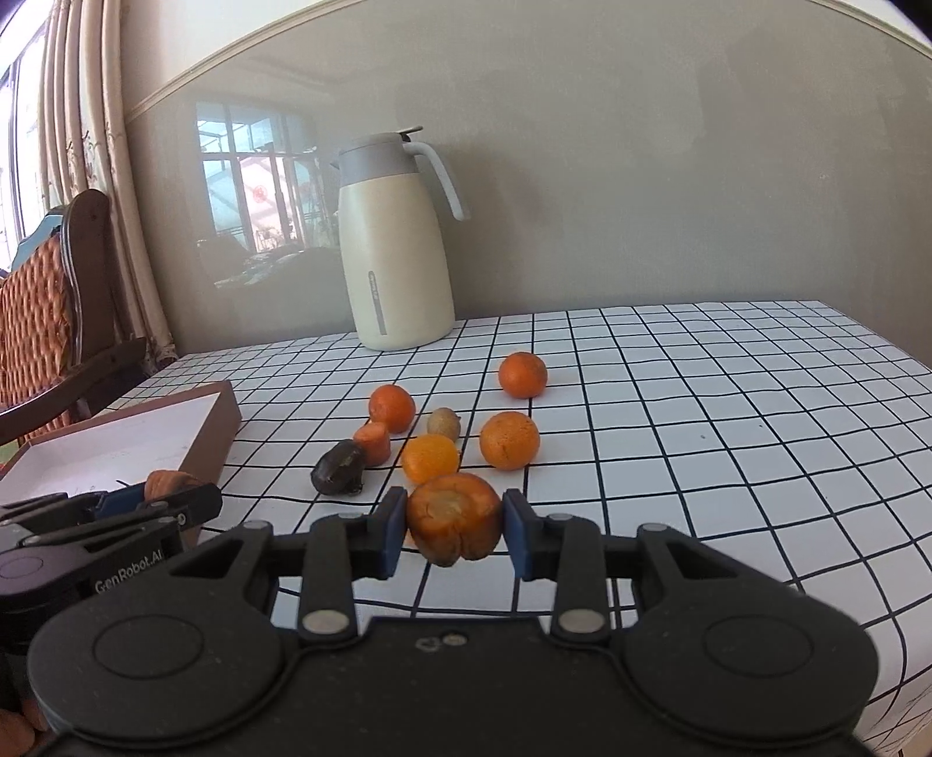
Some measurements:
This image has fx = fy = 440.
(1) Suppose the dark wrinkled fruit near 338,471 is to be moved into the round orange fruit near 509,437's column of the photo. Is the needed shift toward the right?
Solution: Yes
(2) A list of the two items meant to run from right to left was accidentally written left to right. Which item heads that mistaken list, the round orange fruit near 509,437 or the dark wrinkled fruit near 338,471?
Solution: The dark wrinkled fruit
(3) Which of the round orange fruit near 509,437 or the cream thermos jug has the larger y coordinate if y increases upward in the image?
Solution: The cream thermos jug
